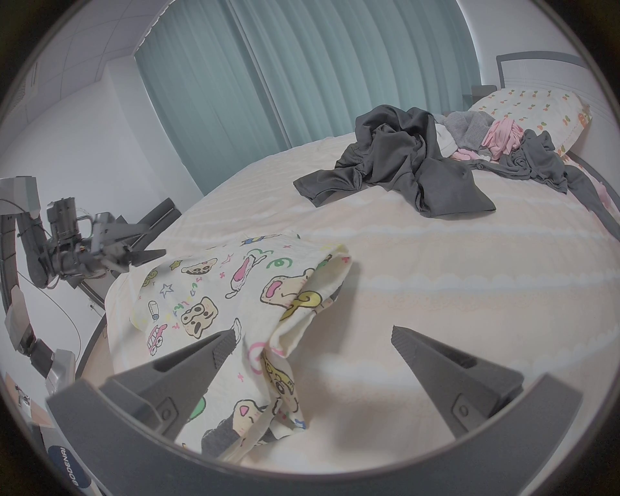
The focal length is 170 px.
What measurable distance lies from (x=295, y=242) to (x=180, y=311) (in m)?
0.152

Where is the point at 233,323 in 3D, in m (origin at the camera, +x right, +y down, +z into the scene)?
(-0.057, 0.055, 0.111)

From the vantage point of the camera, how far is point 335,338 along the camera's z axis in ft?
0.402

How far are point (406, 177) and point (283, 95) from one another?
150.0cm

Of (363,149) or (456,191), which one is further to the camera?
(363,149)

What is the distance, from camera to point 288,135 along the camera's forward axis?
1321 mm

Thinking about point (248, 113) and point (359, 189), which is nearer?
point (359, 189)

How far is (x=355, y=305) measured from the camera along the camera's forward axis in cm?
13.8

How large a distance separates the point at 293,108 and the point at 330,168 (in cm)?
120.0

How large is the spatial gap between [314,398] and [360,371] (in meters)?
0.038

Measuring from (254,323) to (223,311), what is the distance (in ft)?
0.178

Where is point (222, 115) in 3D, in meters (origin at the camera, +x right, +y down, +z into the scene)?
(-0.896, -1.368, 1.305)

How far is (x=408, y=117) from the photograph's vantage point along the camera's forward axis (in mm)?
215

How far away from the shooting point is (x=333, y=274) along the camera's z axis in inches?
4.81

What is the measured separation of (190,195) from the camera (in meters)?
2.033

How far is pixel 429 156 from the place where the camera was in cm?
19.4

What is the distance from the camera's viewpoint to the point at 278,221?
291 millimetres

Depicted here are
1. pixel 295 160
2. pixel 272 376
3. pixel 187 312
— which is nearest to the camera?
pixel 272 376

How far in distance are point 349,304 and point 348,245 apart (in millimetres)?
75

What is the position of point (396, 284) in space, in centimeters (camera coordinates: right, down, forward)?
(7.7, 3.2, 13.8)

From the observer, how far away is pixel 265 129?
134.3cm

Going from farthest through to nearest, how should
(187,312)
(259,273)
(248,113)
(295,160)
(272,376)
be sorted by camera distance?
(248,113), (295,160), (187,312), (259,273), (272,376)

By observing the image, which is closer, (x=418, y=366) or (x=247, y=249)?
(x=418, y=366)
